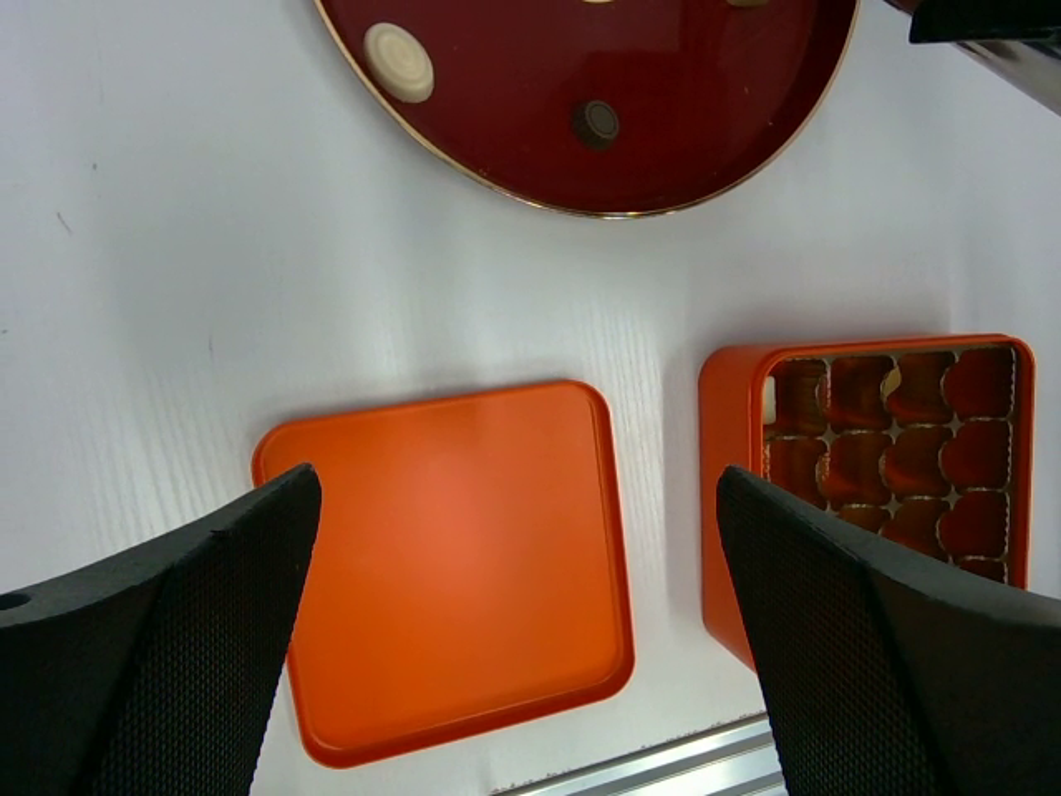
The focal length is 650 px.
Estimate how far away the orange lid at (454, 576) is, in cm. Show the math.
True span ≈ 18.6 cm
Endpoints: (423, 403), (483, 729)
Span in pixels = √((483 − 423)² + (729 − 403)²) = 331 px
Depth = focal length × true span ÷ span in pixels = 650 × 18.6 ÷ 331 = 36.5 cm
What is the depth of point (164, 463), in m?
0.308
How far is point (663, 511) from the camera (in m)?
0.381
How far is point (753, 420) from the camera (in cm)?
33.3
